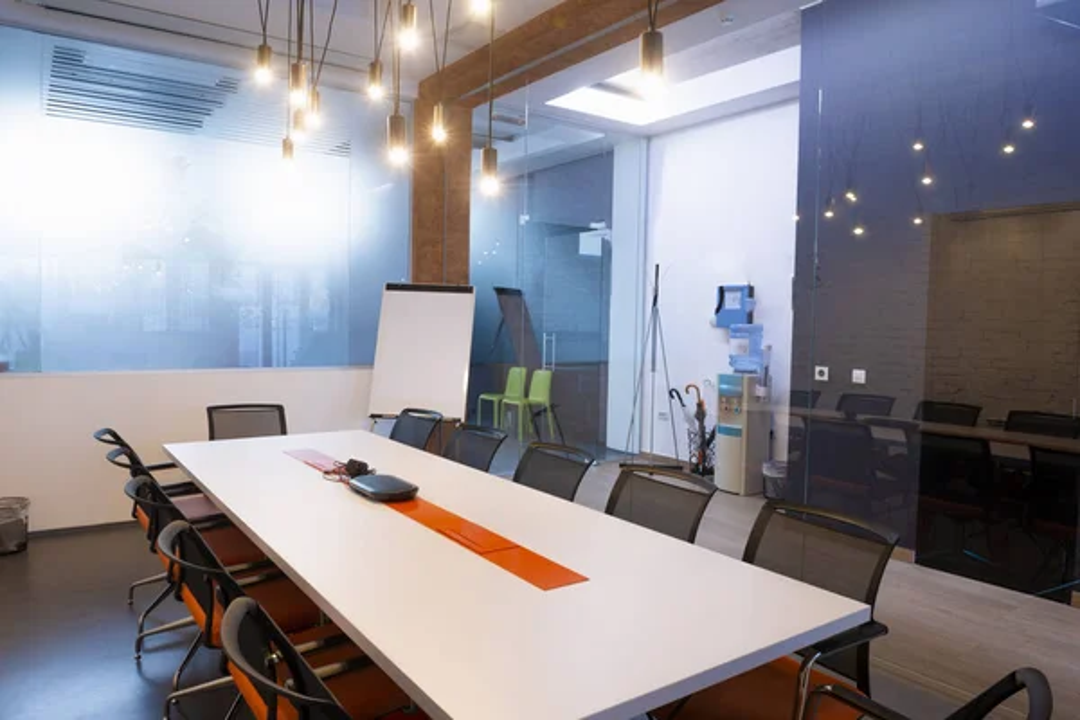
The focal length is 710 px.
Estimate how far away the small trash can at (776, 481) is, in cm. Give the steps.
Edges: (774, 459), (774, 499)
True size ≈ 33.8 cm
Apparent size = 499 - 459 = 40 px
Depth = focal length × true size / apparent size = 710 × 33.8 / 40 = 599.9 cm
